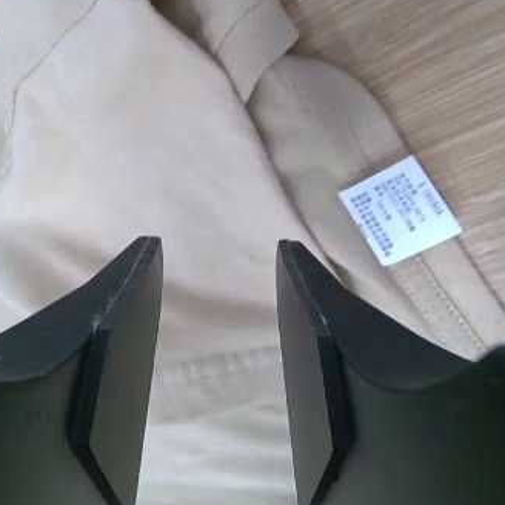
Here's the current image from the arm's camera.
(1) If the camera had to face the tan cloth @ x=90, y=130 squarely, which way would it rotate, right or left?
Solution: left
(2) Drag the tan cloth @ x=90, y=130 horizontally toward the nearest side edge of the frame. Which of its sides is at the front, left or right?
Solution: left
